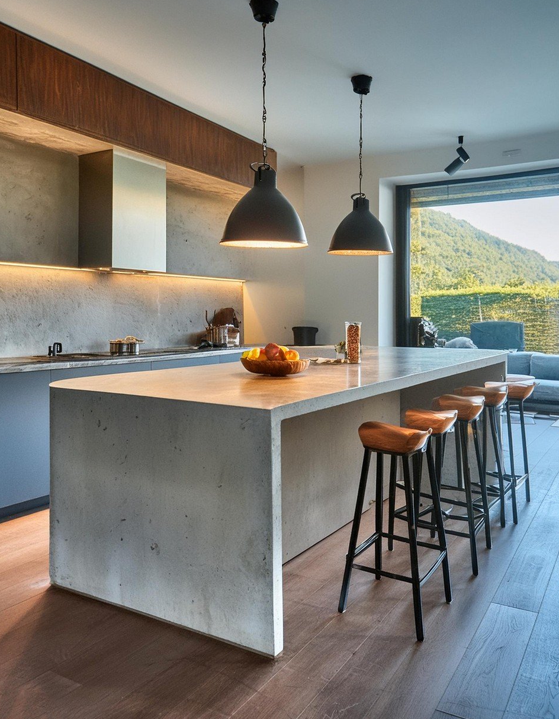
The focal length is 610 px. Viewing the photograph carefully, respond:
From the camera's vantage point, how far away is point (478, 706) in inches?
68.8

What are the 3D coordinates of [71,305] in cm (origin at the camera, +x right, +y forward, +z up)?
(-163, 478, 43)

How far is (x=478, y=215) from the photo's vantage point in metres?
6.73

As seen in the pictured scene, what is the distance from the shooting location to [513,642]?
6.88ft

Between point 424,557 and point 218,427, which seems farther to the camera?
point 424,557

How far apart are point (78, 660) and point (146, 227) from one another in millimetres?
3486

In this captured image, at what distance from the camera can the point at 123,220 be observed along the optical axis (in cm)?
458

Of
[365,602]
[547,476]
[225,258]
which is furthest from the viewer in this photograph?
[225,258]

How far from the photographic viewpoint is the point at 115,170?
445cm

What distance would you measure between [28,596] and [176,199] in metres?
4.13

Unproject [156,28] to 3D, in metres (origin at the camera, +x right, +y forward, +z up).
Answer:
(-0.72, 3.56, 1.94)

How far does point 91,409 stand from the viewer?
2348mm

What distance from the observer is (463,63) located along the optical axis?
4137mm

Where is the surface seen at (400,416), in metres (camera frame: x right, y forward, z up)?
(0.79, 4.03, -0.37)

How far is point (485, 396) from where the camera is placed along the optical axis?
131 inches

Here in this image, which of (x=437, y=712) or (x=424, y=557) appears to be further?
(x=424, y=557)

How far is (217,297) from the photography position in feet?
21.5

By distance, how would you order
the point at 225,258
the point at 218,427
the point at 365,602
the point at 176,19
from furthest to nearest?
the point at 225,258 → the point at 176,19 → the point at 365,602 → the point at 218,427

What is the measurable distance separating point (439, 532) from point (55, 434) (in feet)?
5.18

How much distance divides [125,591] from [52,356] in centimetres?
256

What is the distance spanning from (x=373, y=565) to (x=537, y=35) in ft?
10.8

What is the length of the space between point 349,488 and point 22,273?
279cm

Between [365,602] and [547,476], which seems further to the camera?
[547,476]
